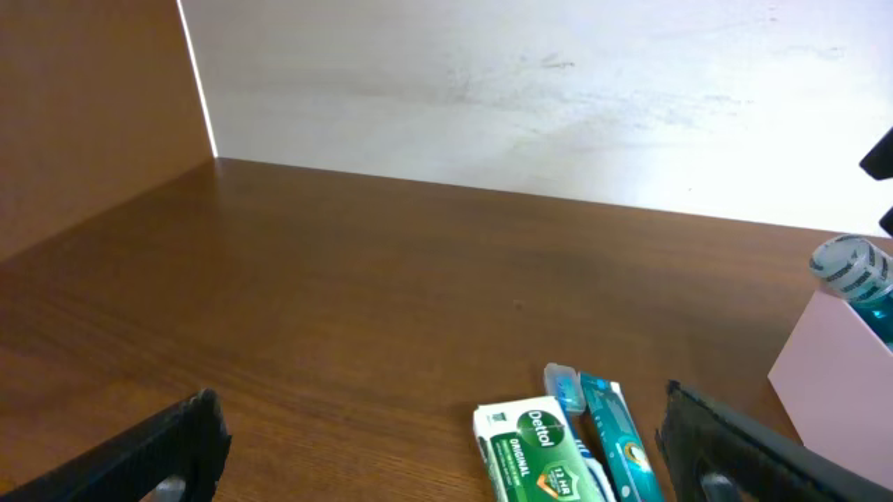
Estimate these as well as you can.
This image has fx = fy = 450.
Would advancing the gripper 200 mm along its pointing direction carry the fingertips beyond the point level with the teal toothpaste box at (x=634, y=478)?
Options: No | Yes
Yes
Is the teal mouthwash bottle positioned on the right or on the left of the teal toothpaste box at (x=634, y=478), as seen in the image?
Options: left | right
right
To reach the teal toothpaste box at (x=634, y=478) in this image, which way should the teal mouthwash bottle go vertically?
Options: down | up
down
moving the gripper 120 mm forward: do the fingertips end up past the teal mouthwash bottle?
Options: No | Yes
No
